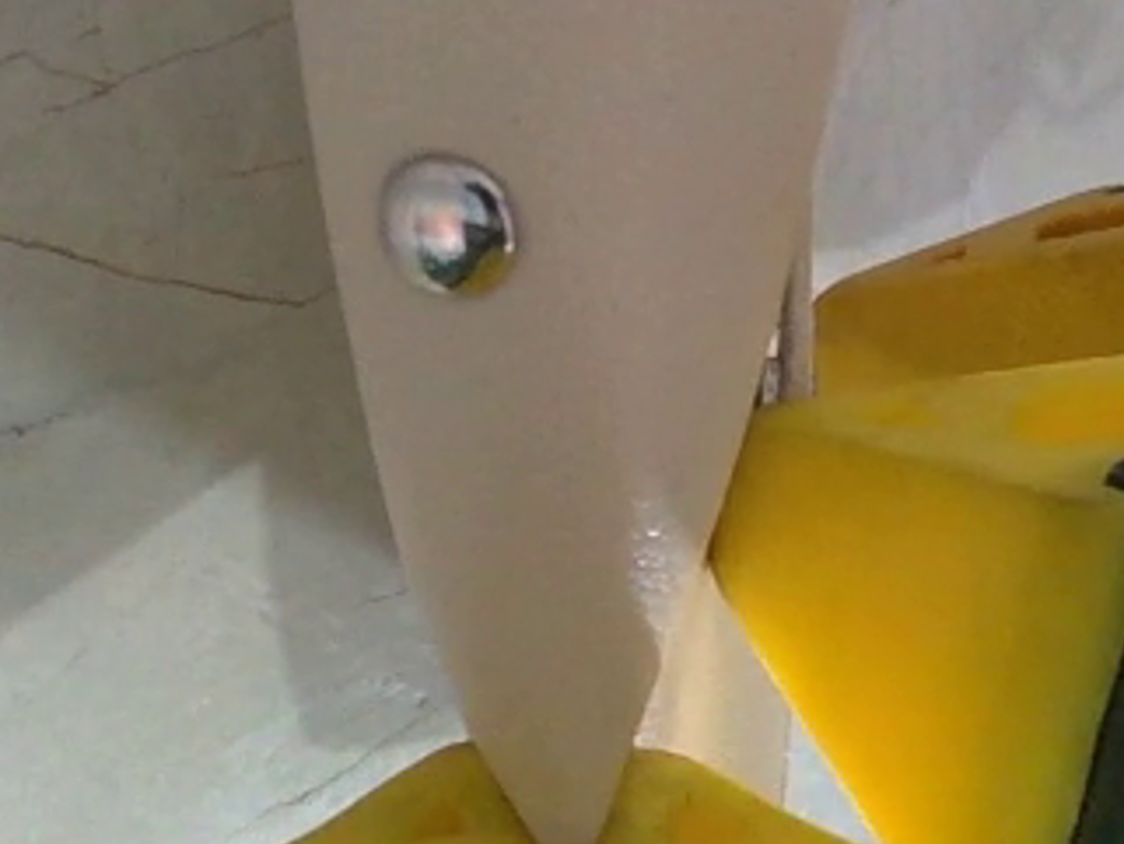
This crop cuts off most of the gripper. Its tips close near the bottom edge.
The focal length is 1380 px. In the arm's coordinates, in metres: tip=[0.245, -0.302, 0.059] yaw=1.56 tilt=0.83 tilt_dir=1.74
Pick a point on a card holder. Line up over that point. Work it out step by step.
Card holder: pixel (579, 281)
Spot straight below the gripper: (227, 627)
Error right in the image ≈ -0.004 m
Error up in the image ≈ 0.042 m
Image right, in the arm's axes = (cos(yaw), sin(yaw)) = (cos(1.56), sin(1.56)) = (0.011, 1.000)
Image up, in the arm's axes = (-sin(yaw), cos(yaw)) = (-1.000, 0.011)
Move = error right · image right + error up · image up = -0.004 · (0.011, 1.000) + 0.042 · (-1.000, 0.011) = (-0.042, -0.004) m
Goal = tip + move = (0.245, -0.302) + (-0.042, -0.004) = (0.203, -0.306) m
Length of the move = √((-0.042)² + (-0.004)²) = 0.042 m
Already lined up (within 0.02 m)? 0.042 ≥ 0.02, so no
